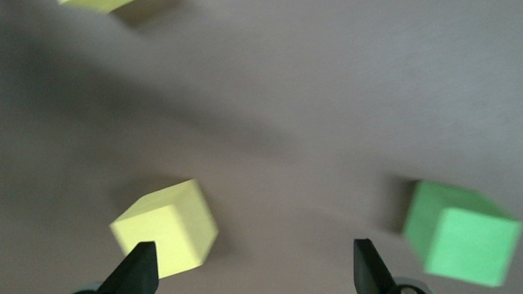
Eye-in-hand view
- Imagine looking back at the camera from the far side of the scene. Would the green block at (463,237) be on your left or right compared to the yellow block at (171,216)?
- Left.
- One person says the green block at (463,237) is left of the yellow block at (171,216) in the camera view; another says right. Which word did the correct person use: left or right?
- Right.
